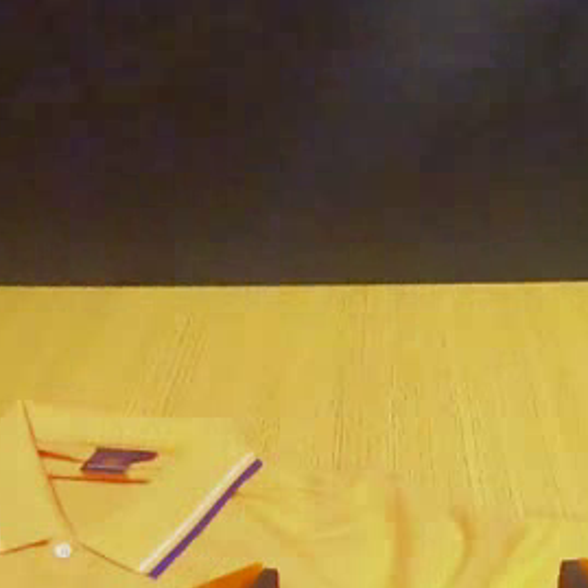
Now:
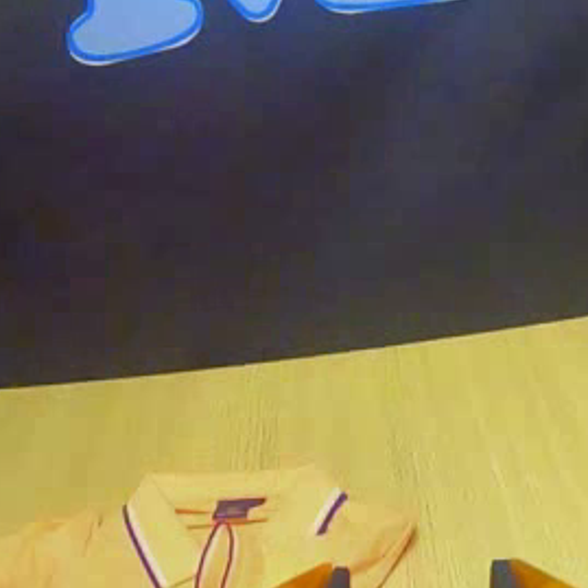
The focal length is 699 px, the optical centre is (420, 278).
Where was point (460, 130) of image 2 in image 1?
[482, 20]
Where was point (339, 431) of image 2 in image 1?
[272, 381]
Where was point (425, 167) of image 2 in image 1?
[432, 62]
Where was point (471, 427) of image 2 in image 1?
[439, 394]
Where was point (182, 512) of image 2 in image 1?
[48, 456]
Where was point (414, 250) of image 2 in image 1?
[404, 166]
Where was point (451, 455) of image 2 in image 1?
[407, 428]
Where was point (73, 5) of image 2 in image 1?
out of view
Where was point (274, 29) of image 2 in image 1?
out of view
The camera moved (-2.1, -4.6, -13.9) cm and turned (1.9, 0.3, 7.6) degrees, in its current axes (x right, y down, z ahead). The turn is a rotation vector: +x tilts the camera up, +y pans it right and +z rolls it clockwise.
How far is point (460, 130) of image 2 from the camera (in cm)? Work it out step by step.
In image 1: (482, 20)
Lens distortion: too large to triangulate
Estimated depth ≈ 61.4 cm
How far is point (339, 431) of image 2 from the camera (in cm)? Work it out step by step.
In image 1: (272, 381)
Lens distortion: too large to triangulate
Estimated depth ≈ 59.1 cm
